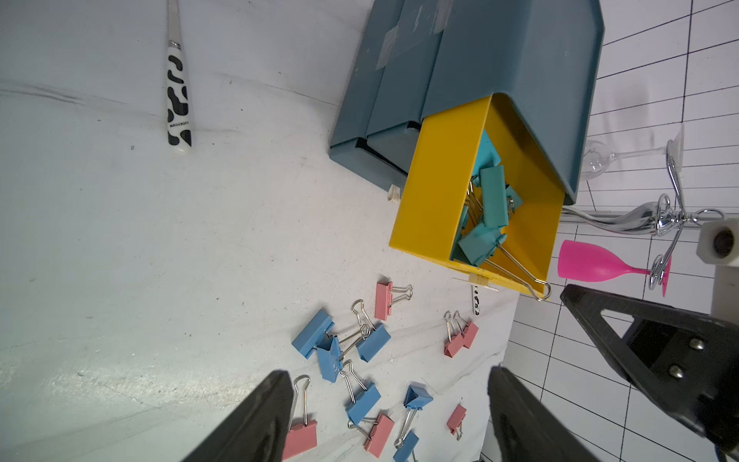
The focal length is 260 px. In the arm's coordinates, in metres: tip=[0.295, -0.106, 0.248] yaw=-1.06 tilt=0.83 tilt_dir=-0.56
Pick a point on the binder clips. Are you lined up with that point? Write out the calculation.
Binder clips: pixel (494, 200)
Spot straight below the gripper: (223, 268)
Offset right in the image ~ 0.152 m
Offset up in the image ~ 0.062 m
Image right, in the arm's axes = (cos(yaw), sin(yaw)) = (cos(-1.06), sin(-1.06)) = (0.489, -0.872)
Image up, in the arm's axes = (-sin(yaw), cos(yaw)) = (0.872, 0.489)
Move = offset right * image right + offset up * image up = 0.152 * (0.489, -0.872) + 0.062 * (0.872, 0.489) = (0.128, -0.102) m
Goal = tip + move = (0.295, -0.106) + (0.128, -0.102) = (0.423, -0.208) m
Distance to move = sqrt(0.128**2 + (-0.102)**2) = 0.164 m
Lined up (within 0.02 m)? 0.164 >= 0.02, so no
